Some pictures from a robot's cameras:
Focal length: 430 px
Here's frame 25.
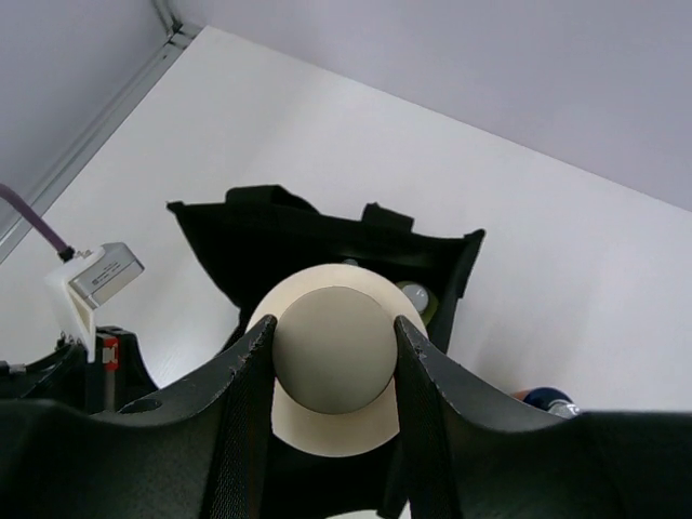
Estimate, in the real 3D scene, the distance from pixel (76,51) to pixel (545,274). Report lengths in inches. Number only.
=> 32.6
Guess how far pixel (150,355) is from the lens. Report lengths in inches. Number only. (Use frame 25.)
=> 22.7
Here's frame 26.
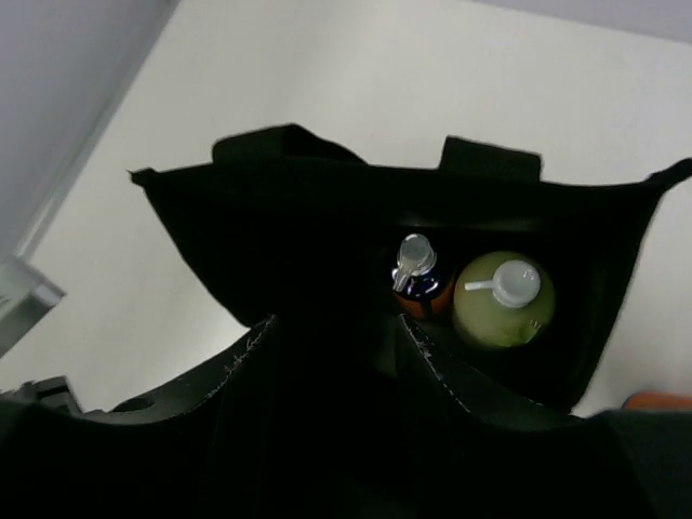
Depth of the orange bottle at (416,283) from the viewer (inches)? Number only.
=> 12.2
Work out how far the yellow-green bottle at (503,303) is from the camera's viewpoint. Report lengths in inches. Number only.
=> 11.3
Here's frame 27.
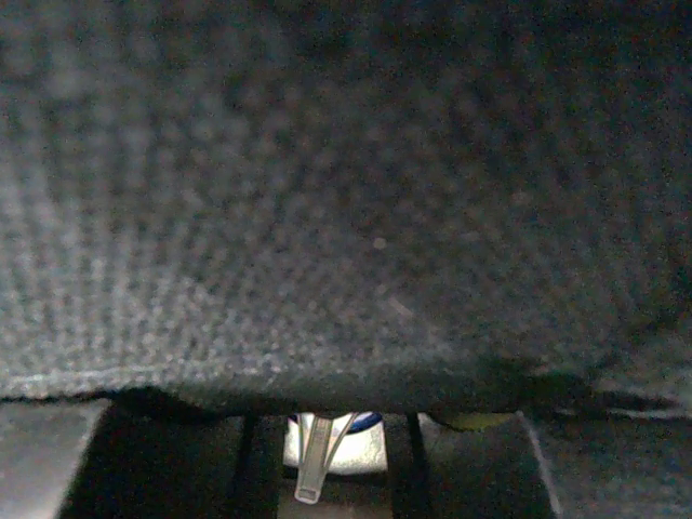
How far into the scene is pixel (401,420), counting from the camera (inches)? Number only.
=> 1.3
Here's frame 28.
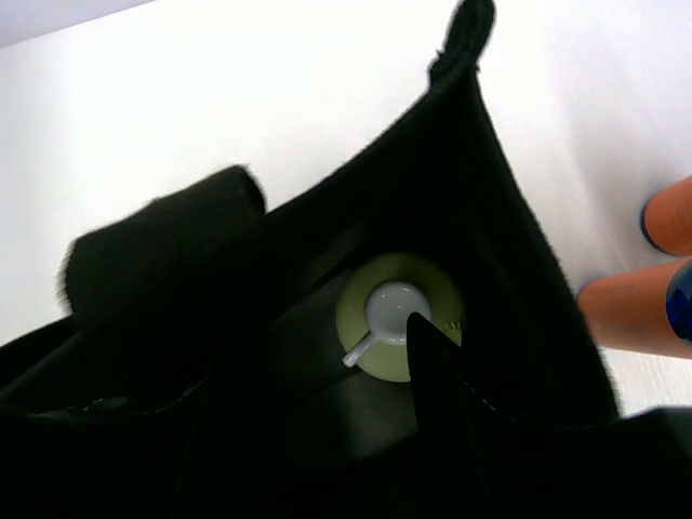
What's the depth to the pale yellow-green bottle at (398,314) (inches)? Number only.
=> 7.5
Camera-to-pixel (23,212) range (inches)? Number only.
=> 16.6
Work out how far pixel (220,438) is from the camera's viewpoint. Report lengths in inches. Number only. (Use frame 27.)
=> 1.3
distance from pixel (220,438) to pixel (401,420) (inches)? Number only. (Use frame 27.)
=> 0.6
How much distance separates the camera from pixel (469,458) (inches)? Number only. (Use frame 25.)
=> 2.4
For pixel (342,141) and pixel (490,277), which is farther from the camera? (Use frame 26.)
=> pixel (342,141)
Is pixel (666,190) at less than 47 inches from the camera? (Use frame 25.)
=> yes
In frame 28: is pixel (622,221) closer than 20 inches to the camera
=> yes
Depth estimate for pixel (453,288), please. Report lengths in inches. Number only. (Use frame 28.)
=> 9.3
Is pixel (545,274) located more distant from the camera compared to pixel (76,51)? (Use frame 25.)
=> no
